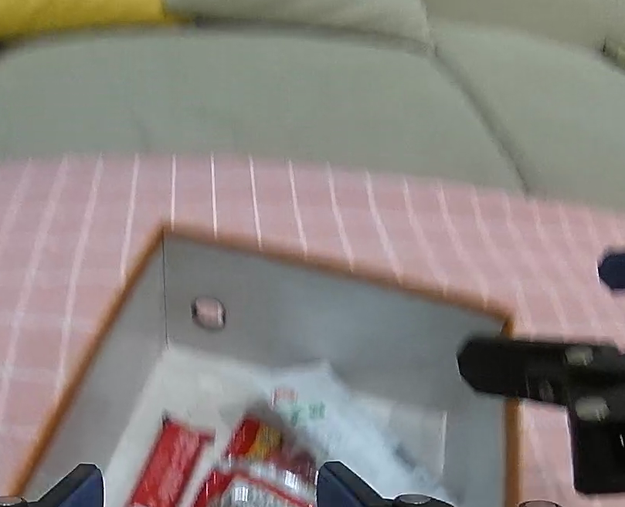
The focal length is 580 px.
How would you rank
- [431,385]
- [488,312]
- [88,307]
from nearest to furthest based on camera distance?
[488,312]
[431,385]
[88,307]

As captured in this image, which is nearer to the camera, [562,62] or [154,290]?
[154,290]

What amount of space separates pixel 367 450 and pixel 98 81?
58.8 centimetres

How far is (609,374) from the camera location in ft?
0.382

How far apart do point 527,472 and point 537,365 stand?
27.8 centimetres

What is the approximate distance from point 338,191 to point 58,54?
479 mm

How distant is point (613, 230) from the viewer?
625mm

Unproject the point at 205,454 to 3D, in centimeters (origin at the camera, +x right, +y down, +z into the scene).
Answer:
(-6.5, 12.4, 33.6)

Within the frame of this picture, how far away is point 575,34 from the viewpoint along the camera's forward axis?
1213mm

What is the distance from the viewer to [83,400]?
0.254 meters

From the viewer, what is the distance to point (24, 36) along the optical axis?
776 mm

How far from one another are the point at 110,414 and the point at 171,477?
0.052 metres

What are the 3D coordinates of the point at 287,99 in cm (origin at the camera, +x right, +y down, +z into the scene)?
(-2.7, -19.1, 69.6)

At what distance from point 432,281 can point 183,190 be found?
0.244 metres

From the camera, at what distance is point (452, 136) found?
717mm

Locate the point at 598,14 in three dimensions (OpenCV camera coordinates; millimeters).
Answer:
(718, -600, 1206)

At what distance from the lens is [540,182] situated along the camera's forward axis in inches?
27.18

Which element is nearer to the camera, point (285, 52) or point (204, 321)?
point (204, 321)

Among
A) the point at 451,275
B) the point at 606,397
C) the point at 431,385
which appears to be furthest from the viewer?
the point at 451,275

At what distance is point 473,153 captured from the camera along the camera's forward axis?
2.303 feet

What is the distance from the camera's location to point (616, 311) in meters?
0.519

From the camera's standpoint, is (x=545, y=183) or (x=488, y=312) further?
(x=545, y=183)

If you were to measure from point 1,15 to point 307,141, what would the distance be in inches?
20.50
